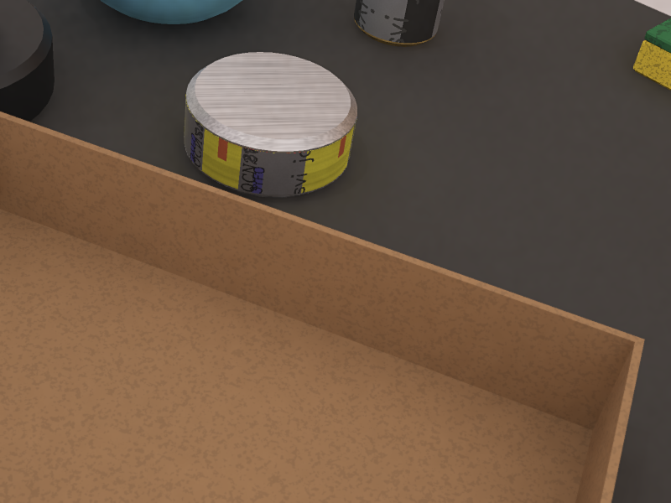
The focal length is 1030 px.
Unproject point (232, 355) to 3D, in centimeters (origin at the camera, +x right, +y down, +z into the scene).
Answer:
(-4.2, 4.2, 41.6)

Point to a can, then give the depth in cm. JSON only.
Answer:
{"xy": [269, 124], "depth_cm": 48.5}

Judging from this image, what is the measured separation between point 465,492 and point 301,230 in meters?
0.118

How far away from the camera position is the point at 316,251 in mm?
408

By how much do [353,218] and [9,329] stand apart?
0.170 meters

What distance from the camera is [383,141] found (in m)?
0.549

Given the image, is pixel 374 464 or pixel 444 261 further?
pixel 444 261

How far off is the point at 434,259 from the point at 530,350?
0.312 ft

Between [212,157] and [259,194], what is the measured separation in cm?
2.8

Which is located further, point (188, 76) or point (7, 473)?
point (188, 76)

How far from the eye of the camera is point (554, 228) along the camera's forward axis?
0.513 m

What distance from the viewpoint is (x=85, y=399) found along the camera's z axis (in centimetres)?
38.9

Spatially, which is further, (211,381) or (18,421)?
(211,381)

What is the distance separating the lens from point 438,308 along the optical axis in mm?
403

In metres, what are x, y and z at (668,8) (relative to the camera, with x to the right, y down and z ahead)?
(0.690, -0.504, 2.131)

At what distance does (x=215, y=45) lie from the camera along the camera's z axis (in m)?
0.599

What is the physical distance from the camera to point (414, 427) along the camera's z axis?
40.0 cm

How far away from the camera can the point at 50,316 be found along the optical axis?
41.8 centimetres
